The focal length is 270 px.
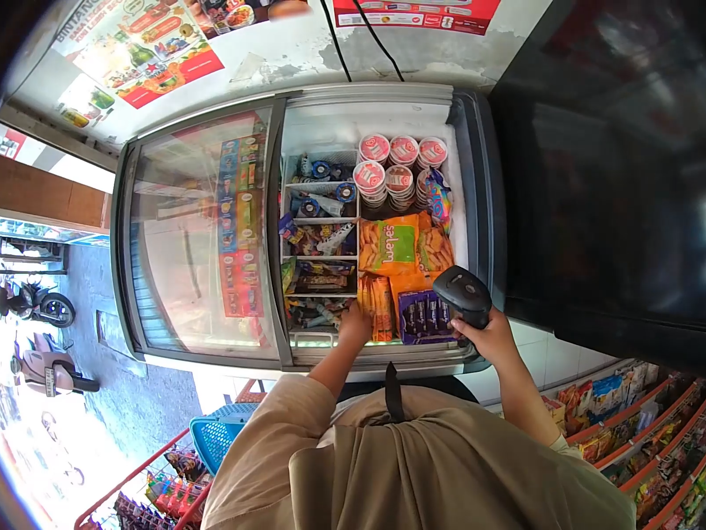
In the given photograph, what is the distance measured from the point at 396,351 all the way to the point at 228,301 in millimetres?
387

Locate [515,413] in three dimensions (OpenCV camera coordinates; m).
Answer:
(0.244, 0.230, 0.315)

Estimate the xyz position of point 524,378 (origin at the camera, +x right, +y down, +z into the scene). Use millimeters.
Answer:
(257, 172, 326)

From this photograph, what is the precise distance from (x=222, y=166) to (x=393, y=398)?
0.57 meters

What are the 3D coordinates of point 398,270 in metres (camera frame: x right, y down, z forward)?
(0.104, 0.012, 0.622)

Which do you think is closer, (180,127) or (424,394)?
(424,394)

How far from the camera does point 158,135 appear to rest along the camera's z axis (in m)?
0.67

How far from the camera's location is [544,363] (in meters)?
1.25

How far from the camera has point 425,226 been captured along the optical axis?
27.24 inches

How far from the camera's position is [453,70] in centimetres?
48.6

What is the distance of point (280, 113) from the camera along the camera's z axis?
20.24 inches

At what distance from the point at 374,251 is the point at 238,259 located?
1.040 feet

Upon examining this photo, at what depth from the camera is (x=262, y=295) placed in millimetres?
543

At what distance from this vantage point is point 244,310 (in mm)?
549

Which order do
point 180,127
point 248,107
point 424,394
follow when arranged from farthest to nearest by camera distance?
point 180,127, point 248,107, point 424,394

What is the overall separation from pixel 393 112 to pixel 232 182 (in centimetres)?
39.9

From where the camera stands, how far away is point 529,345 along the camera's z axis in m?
1.29

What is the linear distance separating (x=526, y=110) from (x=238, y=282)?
78.9 centimetres

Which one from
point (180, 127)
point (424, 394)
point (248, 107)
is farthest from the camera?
point (180, 127)

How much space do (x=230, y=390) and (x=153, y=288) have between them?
2.18 meters

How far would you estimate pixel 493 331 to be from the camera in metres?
0.36

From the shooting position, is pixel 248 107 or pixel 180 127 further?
pixel 180 127
